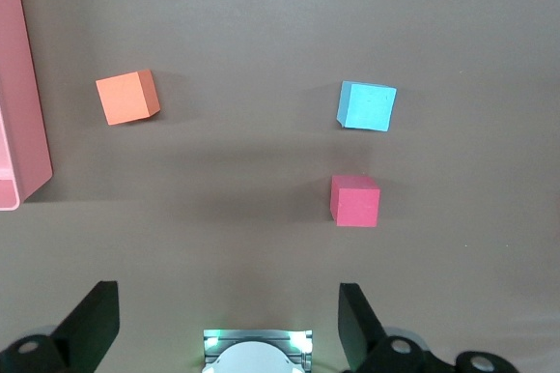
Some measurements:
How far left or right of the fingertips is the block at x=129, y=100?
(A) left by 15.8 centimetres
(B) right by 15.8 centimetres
(A)
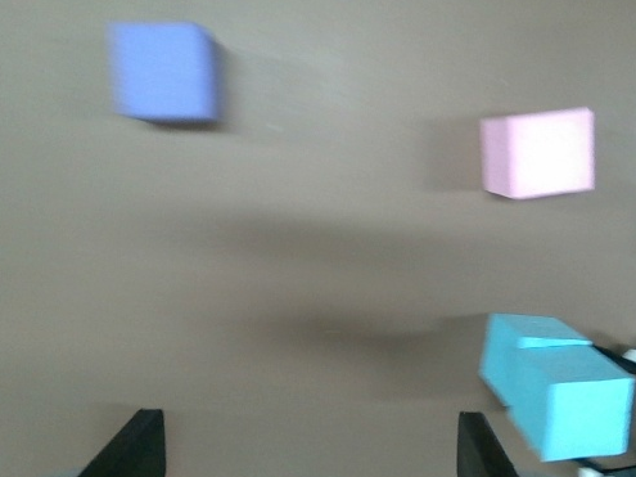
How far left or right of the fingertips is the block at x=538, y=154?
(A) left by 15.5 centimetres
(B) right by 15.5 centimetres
(B)
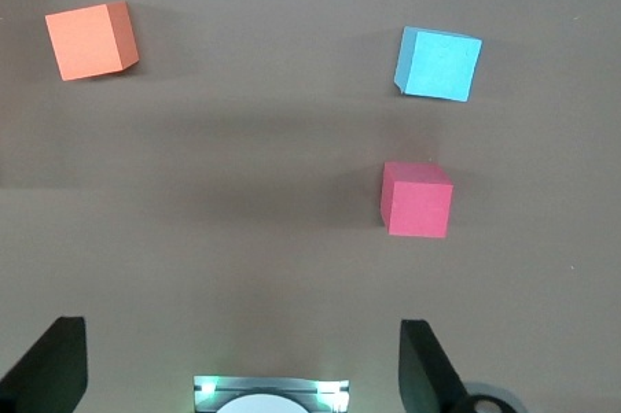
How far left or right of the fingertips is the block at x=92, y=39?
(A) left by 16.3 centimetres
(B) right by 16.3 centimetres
(A)
